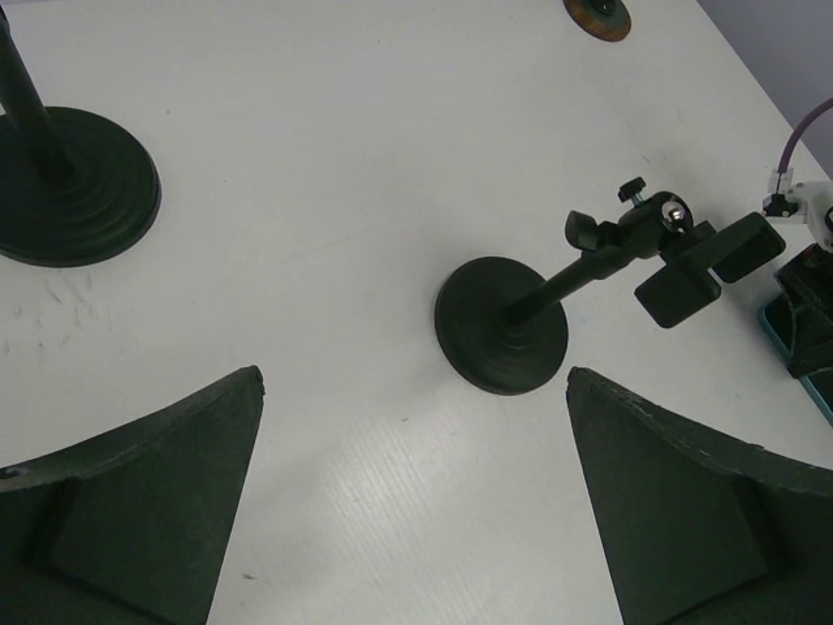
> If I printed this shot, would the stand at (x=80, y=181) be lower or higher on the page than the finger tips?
Higher
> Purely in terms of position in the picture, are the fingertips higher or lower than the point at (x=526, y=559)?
Higher
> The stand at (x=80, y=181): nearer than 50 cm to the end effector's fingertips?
Yes
